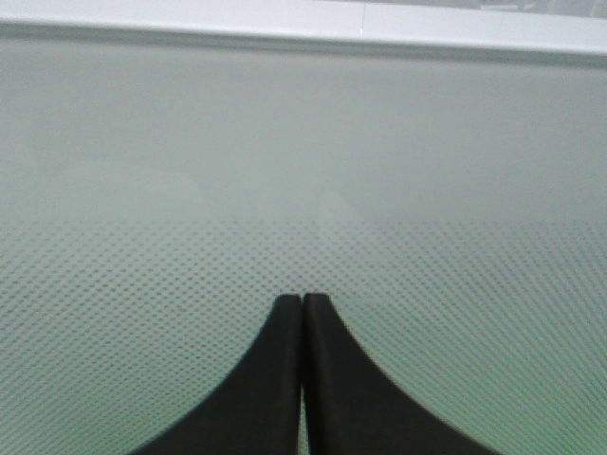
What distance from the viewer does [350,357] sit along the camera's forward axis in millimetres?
86

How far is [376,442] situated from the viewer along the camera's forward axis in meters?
0.06

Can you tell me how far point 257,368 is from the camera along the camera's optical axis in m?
0.08

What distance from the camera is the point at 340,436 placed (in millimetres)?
62

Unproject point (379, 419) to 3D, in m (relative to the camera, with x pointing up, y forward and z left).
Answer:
(-0.030, 0.067, -0.011)

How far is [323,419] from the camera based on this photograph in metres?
0.07

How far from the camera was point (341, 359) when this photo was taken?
8.5cm

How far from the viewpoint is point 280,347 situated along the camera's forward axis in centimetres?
9.0

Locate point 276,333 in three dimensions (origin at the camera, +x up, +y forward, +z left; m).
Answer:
(-0.026, 0.095, 0.005)

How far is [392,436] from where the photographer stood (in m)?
0.06

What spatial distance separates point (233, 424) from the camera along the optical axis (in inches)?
2.58
